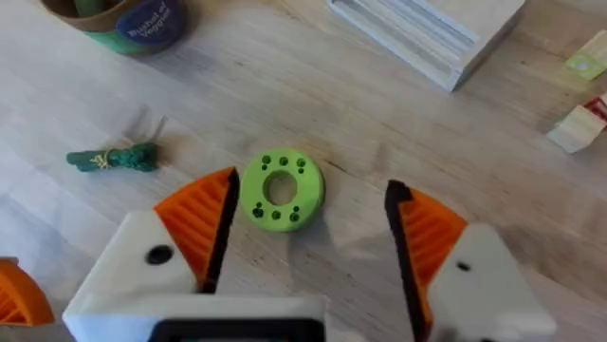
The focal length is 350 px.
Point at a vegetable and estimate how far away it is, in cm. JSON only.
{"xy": [117, 158], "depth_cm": 39.9}
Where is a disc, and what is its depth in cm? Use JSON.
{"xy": [281, 190], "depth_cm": 37.9}
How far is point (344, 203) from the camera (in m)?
0.37
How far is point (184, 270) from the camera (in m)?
0.14
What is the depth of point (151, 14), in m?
0.39
